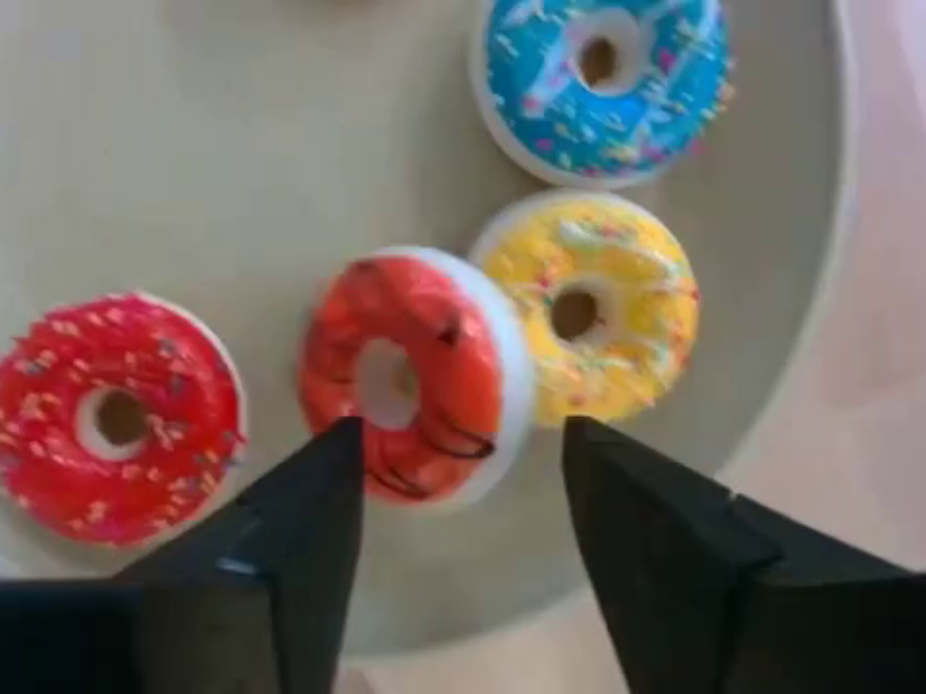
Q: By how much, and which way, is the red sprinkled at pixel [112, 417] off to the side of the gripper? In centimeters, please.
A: 7.1 cm to the left, approximately.
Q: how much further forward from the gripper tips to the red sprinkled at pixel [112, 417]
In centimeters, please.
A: The red sprinkled at pixel [112, 417]: 1.7 cm.
